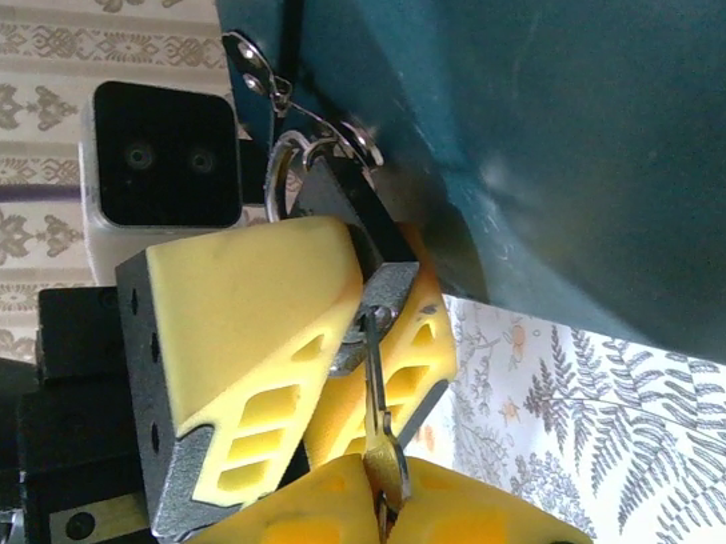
Which is nearer in depth, pixel (667,356) or pixel (351,196)?
=> pixel (351,196)
How far back is pixel (665,439) relative to the brass key at (381,395), as seen by the camera (inches)? Digits only.
=> 3.5
So how far away from us is pixel (114,338) in this picture (inches)? Digits only.
=> 5.2
Find the depth of the small dark padlock at (355,223). Give it in inches. Digits only.
=> 3.3
Which is nearer to us in this shot, pixel (42,254) or pixel (240,207)?
=> pixel (240,207)
Camera-to-pixel (87,515) range (inches)? Digits only.
=> 4.8
